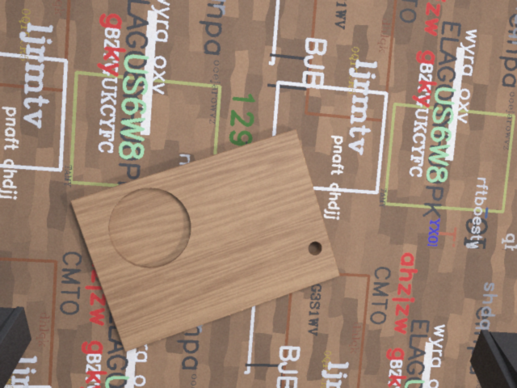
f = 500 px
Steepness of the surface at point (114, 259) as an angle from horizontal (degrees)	0 degrees
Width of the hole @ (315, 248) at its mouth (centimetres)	0.9 centimeters
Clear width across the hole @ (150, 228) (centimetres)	4.7 centimeters
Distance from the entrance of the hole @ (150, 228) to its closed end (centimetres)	0.5 centimeters
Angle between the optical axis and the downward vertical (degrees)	9 degrees
